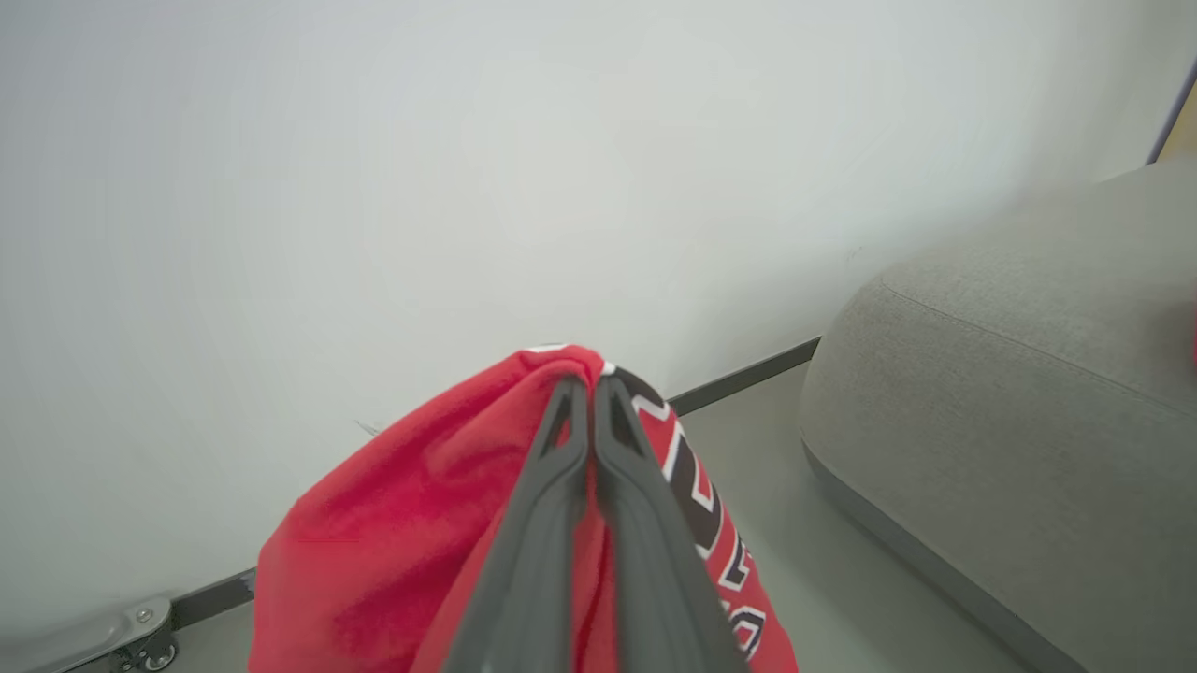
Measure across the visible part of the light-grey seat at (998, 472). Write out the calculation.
Physical size ≈ 43.1 cm
Edges: (998, 224), (998, 634)
Size in the image = 634 − 224 = 410 px
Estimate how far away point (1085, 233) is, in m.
0.44
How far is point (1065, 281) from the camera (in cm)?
38.1
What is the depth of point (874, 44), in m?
0.61
